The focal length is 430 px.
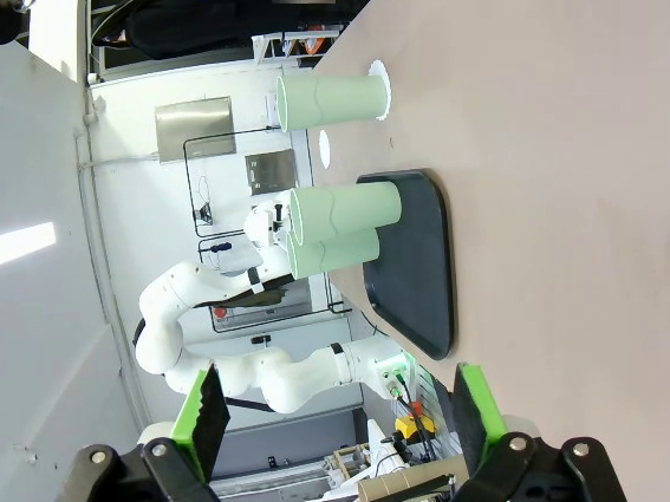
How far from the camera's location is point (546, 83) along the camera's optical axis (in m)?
0.306

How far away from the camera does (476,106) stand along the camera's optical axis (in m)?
0.414

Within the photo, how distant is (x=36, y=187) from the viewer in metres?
2.635

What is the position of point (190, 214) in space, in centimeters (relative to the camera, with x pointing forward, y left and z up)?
(413.9, 144.8, 37.2)

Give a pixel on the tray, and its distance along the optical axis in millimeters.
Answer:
(422,259), 599 millimeters

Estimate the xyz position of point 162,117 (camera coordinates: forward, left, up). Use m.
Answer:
(3.952, 1.737, 1.356)

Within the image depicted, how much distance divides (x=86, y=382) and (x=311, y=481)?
2.188 meters

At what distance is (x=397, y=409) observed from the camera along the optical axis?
1241 millimetres

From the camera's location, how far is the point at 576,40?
0.858 feet

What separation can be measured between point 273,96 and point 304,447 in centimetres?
418.2

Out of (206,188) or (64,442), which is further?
(206,188)

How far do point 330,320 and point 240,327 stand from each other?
975mm

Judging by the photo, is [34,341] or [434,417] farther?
[34,341]

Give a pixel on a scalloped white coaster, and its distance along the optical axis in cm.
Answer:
(377, 69), 63.2 cm

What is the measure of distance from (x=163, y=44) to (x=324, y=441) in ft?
15.614

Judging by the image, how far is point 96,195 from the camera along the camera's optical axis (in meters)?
3.866

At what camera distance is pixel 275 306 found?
4498mm

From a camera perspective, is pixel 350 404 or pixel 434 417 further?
pixel 350 404

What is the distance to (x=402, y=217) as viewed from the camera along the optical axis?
645 millimetres
